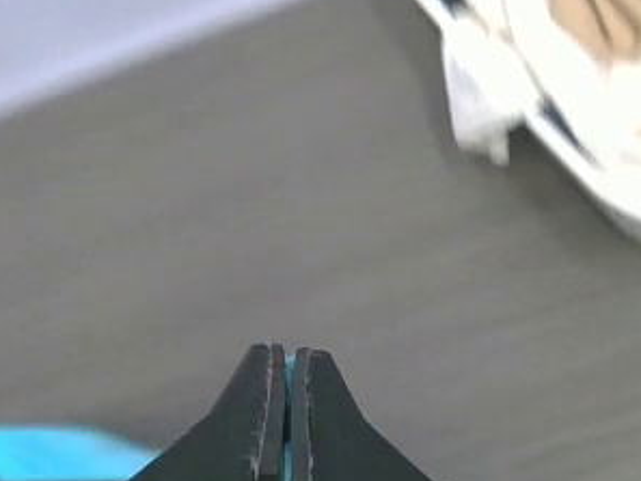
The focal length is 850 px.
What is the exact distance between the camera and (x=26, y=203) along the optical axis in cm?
69.0

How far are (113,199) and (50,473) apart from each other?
0.22 m

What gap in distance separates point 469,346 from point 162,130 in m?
0.31

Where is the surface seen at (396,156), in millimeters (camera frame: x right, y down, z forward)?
(53, -60, 607)

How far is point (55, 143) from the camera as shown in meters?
0.71

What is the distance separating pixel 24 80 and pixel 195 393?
346mm

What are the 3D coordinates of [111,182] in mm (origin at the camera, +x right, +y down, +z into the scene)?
(-167, -46, 674)

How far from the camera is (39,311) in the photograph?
2.087ft

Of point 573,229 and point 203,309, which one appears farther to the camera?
point 203,309

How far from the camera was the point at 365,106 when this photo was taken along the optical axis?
2.084 ft

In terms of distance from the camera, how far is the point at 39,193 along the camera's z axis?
691mm

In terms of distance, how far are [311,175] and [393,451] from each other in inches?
20.97

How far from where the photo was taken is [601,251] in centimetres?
53.2

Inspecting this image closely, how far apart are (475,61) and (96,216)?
0.32 metres

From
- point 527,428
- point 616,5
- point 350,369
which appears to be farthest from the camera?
point 350,369

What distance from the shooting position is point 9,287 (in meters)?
0.66

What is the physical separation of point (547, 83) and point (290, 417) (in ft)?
1.32

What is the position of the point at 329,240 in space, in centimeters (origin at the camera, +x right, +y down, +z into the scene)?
(0.6, 0.0, 59.2)

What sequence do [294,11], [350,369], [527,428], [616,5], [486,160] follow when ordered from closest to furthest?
[616,5], [527,428], [350,369], [486,160], [294,11]

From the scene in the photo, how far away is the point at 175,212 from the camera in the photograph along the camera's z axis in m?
0.64

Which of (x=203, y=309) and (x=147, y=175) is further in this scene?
(x=147, y=175)

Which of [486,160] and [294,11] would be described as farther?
[294,11]

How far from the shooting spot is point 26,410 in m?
0.60
